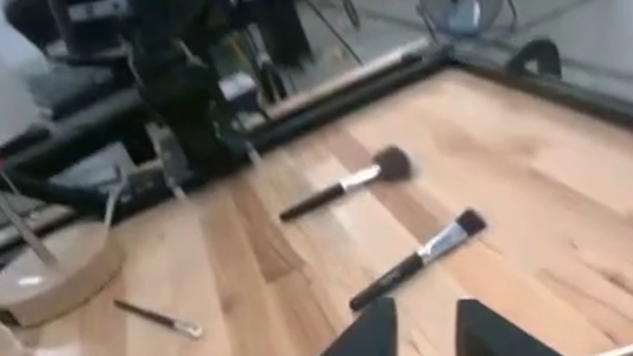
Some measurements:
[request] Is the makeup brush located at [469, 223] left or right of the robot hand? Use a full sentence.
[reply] The makeup brush located at [469, 223] is positioned to the gripper's right.
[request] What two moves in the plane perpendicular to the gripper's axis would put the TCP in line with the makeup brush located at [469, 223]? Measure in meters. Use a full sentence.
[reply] To line the gripper up with the makeup brush located at [469, 223] in its own frame, it should move 0.068 m to the right and 0.102 m down.
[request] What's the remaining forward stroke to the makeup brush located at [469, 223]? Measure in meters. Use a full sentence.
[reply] Counting only the direction the gripper points, the makeup brush located at [469, 223] is ahead of the jaw tips by 0.325 m.
